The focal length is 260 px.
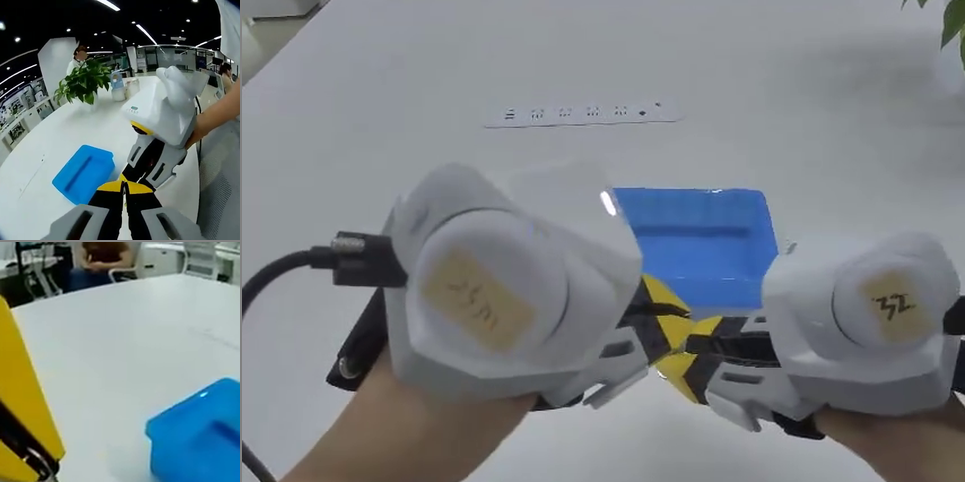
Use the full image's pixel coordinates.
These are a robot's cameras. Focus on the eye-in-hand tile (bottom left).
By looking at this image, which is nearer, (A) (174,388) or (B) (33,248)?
(A) (174,388)

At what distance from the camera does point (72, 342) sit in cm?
46.5

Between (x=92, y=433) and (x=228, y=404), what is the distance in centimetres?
14.8

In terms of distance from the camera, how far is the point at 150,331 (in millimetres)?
506

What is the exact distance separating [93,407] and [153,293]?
555 millimetres

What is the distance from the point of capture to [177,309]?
63.4cm

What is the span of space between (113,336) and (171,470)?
1.069 ft

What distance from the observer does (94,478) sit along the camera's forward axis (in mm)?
212

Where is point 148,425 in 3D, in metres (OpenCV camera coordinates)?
(0.023, 0.049, 0.199)

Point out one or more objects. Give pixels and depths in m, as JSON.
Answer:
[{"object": "white table", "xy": [182, 348], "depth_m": 0.438}]

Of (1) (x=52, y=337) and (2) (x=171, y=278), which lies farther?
(2) (x=171, y=278)

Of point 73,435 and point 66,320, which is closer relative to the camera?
point 73,435

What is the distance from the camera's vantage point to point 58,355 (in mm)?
421

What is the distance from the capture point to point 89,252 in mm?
2219

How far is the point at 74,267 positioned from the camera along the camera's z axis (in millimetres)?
2300

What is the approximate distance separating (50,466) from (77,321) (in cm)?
52.0

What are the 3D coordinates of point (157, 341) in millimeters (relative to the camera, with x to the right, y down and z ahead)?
(67, -37, 463)

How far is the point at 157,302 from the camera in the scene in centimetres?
68.8
